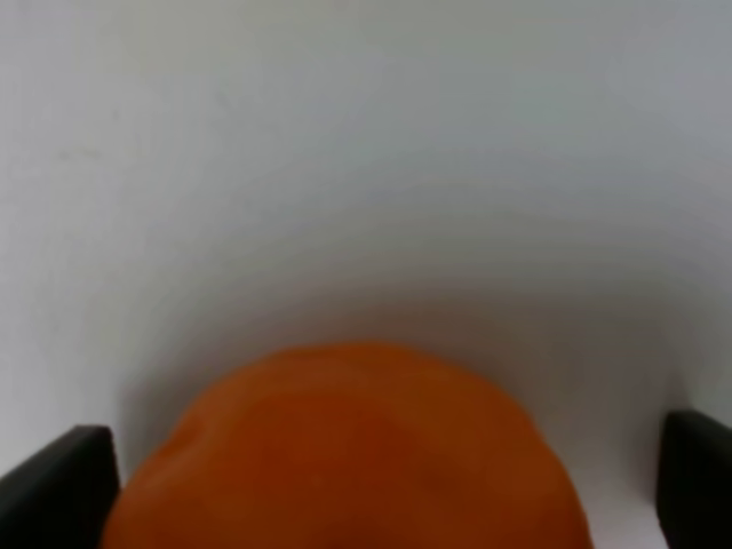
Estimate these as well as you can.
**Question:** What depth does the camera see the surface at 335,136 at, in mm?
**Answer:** 120 millimetres

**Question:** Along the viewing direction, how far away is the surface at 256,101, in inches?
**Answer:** 4.7 inches

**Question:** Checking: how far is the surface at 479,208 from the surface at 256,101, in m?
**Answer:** 0.043 metres

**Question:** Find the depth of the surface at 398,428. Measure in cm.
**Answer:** 9.1 centimetres

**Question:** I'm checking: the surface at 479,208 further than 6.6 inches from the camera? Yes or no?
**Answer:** no

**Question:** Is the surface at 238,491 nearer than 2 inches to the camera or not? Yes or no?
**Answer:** no

